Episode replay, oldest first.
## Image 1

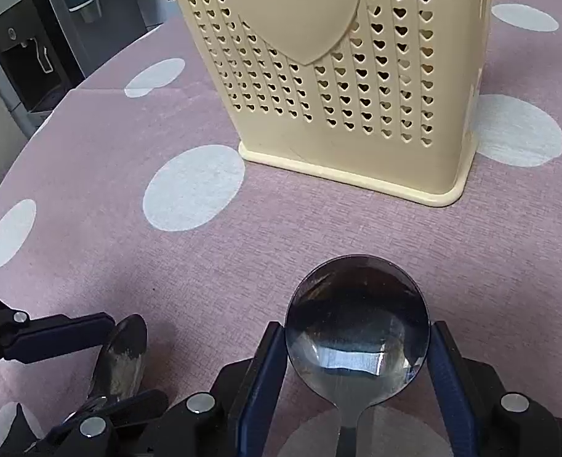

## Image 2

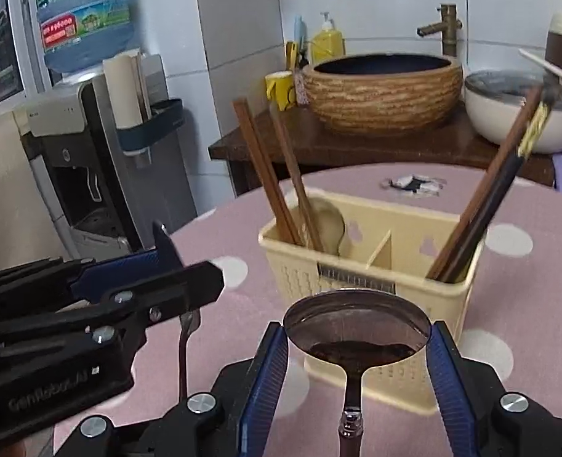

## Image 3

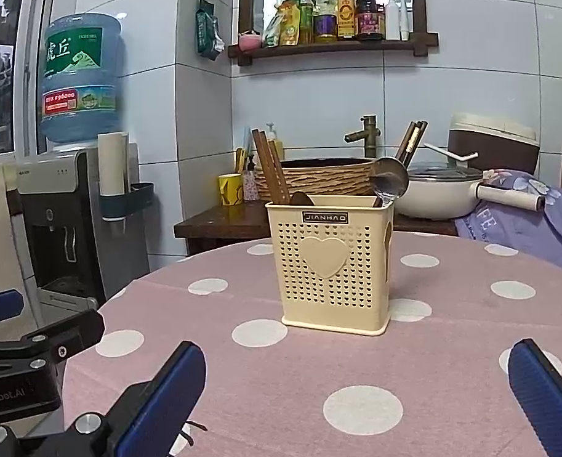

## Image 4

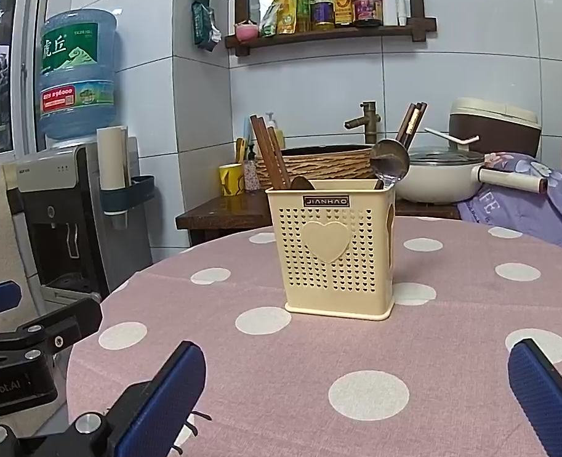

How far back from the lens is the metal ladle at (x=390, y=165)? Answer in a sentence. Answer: Relative to the camera, the metal ladle at (x=390, y=165) sits at a depth of 39.4 centimetres.
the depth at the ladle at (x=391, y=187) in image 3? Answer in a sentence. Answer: The ladle at (x=391, y=187) in image 3 appears at a camera distance of 40.2 centimetres.
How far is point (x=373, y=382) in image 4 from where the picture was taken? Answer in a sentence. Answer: Seen from the camera, point (x=373, y=382) in image 4 lies at a depth of 31.7 centimetres.
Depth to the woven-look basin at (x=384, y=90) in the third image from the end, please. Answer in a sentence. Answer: Measured from the camera, the woven-look basin at (x=384, y=90) in the third image from the end is 69.6 centimetres away.
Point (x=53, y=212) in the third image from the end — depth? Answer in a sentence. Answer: The camera is separated from point (x=53, y=212) in the third image from the end by 104.2 centimetres.
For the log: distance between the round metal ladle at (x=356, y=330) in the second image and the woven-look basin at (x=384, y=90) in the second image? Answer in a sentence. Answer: Taking depth into account, the round metal ladle at (x=356, y=330) in the second image and the woven-look basin at (x=384, y=90) in the second image are 68.3 centimetres apart.
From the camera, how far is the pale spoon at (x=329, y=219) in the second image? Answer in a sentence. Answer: Measured from the camera, the pale spoon at (x=329, y=219) in the second image is 29.7 centimetres away.
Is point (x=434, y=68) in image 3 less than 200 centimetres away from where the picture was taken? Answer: Yes.
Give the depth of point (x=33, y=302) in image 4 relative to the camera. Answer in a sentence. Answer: Point (x=33, y=302) in image 4 sits 107.1 centimetres from the camera.
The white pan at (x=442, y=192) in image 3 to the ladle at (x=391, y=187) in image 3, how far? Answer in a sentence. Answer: As the crow flies, the white pan at (x=442, y=192) in image 3 to the ladle at (x=391, y=187) in image 3 is 54.9 centimetres.
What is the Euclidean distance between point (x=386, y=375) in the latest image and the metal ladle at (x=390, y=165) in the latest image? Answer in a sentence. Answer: The vector from point (x=386, y=375) in the latest image to the metal ladle at (x=390, y=165) in the latest image has a length of 22.0 centimetres.
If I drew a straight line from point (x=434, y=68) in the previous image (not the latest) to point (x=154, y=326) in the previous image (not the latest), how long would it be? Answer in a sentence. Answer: The distance from point (x=434, y=68) in the previous image (not the latest) to point (x=154, y=326) in the previous image (not the latest) is 123.4 centimetres.
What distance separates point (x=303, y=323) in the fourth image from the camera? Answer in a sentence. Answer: From where the picture was taken, point (x=303, y=323) in the fourth image is about 44.2 centimetres away.
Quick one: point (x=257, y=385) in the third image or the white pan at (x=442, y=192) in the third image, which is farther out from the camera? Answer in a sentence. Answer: Between the white pan at (x=442, y=192) in the third image and point (x=257, y=385) in the third image, the object deeper in the scene is the white pan at (x=442, y=192) in the third image.
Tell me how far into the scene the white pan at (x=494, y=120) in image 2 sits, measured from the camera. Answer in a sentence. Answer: Measured from the camera, the white pan at (x=494, y=120) in image 2 is 62.2 centimetres away.
